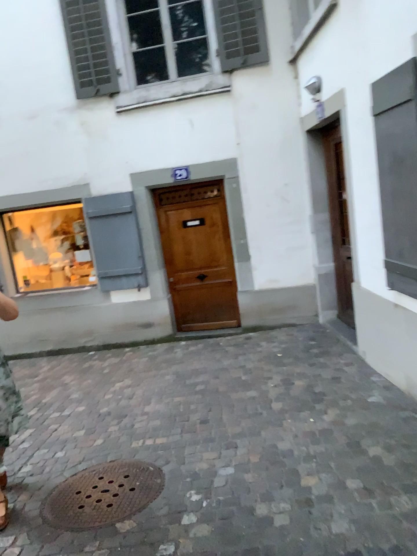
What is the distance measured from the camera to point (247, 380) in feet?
13.8

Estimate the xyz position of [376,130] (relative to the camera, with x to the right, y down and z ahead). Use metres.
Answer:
(1.18, -0.99, 3.26)

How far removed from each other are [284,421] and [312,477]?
28.8 inches

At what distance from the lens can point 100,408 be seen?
4.12 m

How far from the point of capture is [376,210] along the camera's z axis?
11.5ft

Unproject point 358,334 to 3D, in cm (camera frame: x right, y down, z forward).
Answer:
(141, 58, 434)

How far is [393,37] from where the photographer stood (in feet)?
9.44

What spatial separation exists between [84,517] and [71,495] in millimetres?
268

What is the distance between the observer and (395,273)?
3.20m

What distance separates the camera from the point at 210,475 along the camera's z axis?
8.98 feet

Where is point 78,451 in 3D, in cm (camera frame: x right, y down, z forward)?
(-93, 130, 335)

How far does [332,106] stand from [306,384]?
8.12 feet

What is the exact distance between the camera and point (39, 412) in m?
4.30

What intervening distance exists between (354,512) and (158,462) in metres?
1.30

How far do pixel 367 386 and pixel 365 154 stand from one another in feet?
5.87

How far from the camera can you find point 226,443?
3.10m

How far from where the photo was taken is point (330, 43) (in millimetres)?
4078

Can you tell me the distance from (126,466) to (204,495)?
698mm
